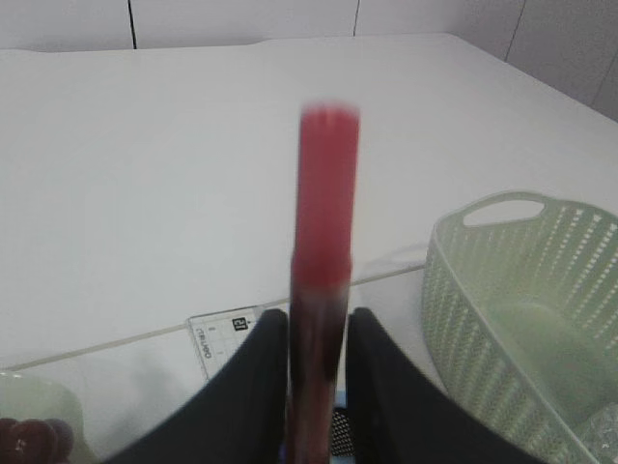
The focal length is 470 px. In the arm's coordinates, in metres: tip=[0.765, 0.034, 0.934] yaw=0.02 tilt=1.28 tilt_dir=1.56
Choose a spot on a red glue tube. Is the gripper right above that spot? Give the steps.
Red glue tube: pixel (323, 242)
Where the gripper would land: (318, 341)
Gap right in the picture ≈ -0.003 m
Gap up in the picture ≈ 0.000 m
Picture right, in the arm's axes = (cos(yaw), sin(yaw)) = (cos(0.02), sin(0.02)) = (1.000, 0.020)
Picture up, in the arm's axes = (-sin(yaw), cos(yaw)) = (-0.020, 1.000)
Move = gap right × picture right + gap up × picture up = -0.003 × (1.000, 0.020) + 0.000 × (-0.020, 1.000) = (-0.003, 0.000) m
Goal = tip + move = (0.765, 0.034) + (-0.003, 0.000) = (0.762, 0.034) m
Length of the move = √((-0.003)² + 0.000²) = 0.003 m
Lined up (within 0.02 m)? 0.003 < 0.02, so yes
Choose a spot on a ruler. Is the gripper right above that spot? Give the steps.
Ruler: pixel (226, 333)
Where the gripper would land: (318, 341)
Gap right in the picture ≈ -0.043 m
Gap up in the picture ≈ 0.144 m
Picture right, in the arm's axes = (cos(yaw), sin(yaw)) = (cos(0.02), sin(0.02)) = (1.000, 0.020)
Picture up, in the arm's axes = (-sin(yaw), cos(yaw)) = (-0.020, 1.000)
Move = gap right × picture right + gap up × picture up = -0.043 × (1.000, 0.020) + 0.144 × (-0.020, 1.000) = (-0.046, 0.143) m
Goal = tip + move = (0.765, 0.034) + (-0.046, 0.143) = (0.719, 0.177) m
Length of the move = √((-0.046)² + 0.143²) = 0.150 m
Lined up (within 0.02 m)? 0.150 ≥ 0.02, so no
